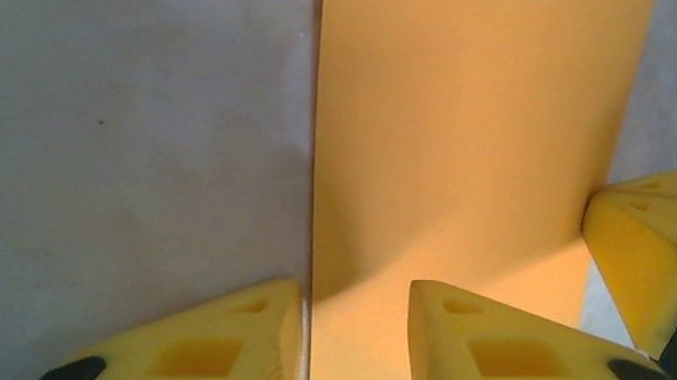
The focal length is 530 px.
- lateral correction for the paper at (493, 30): Right
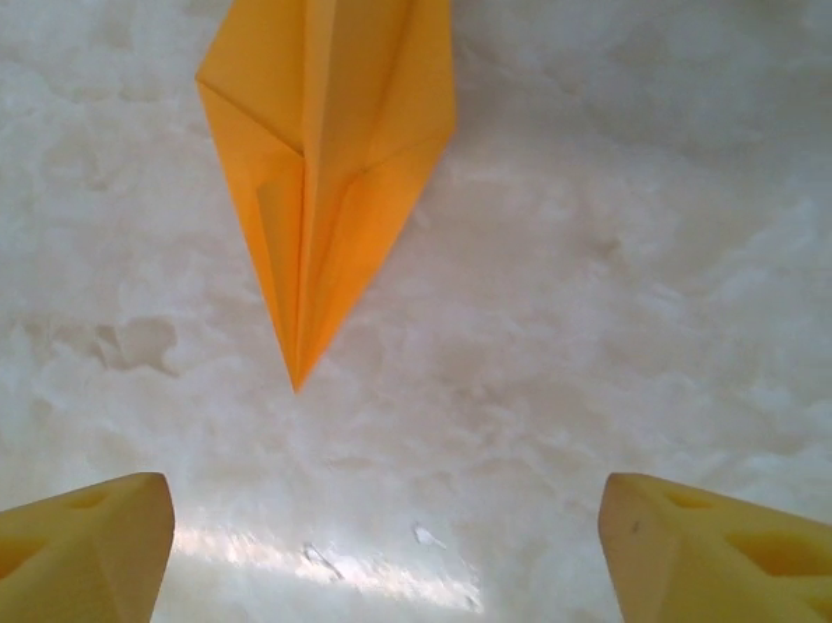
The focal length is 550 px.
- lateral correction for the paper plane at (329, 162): Left
